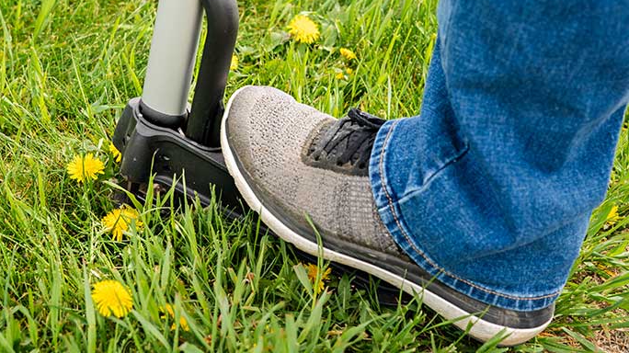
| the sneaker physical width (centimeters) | 11.3 |
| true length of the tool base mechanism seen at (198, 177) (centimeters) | 25.9 |
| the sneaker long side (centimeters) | 27.8 |
